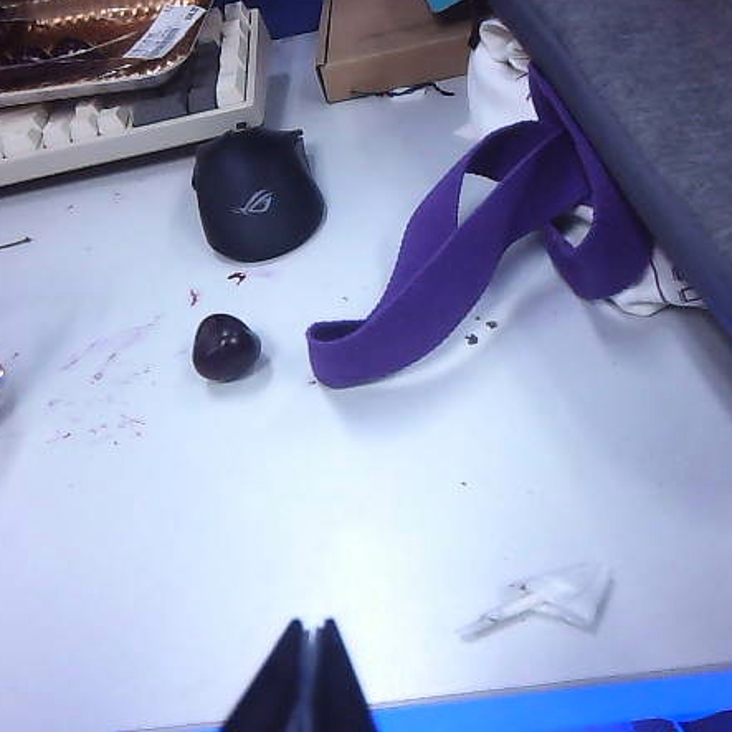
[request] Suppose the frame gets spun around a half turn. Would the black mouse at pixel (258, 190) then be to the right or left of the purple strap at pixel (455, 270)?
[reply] Right.
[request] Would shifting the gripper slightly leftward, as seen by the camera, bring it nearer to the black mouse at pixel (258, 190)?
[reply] Yes.
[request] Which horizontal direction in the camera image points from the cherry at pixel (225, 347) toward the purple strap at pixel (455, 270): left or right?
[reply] Right.
